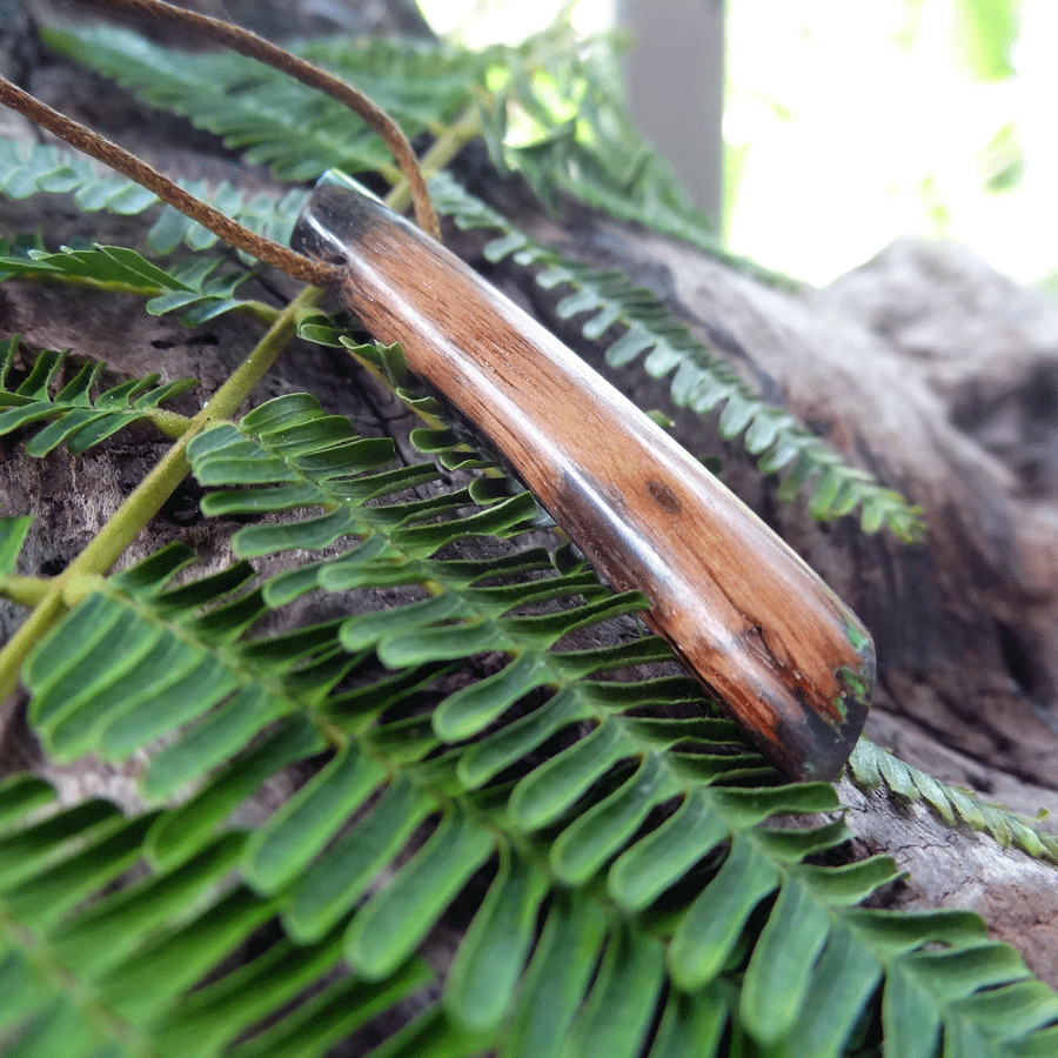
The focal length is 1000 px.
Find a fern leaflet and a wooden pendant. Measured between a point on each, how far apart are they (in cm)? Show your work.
Fern leaflet: at (688, 370), depth ~ 8.8 cm
Wooden pendant: at (611, 483), depth ~ 6.3 cm
Offset in the image plane ~ 1.4 cm
Depth offset = 8.8 - 6.3 = 2.5 cm
Straight-line distance = sqrt(offset in the image plane**2 + depth offset**2) = sqrt(1.4**2 + 2.5**2) = 2.9 cm
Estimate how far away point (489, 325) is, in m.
0.068
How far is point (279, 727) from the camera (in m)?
0.054
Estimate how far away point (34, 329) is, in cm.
7.7
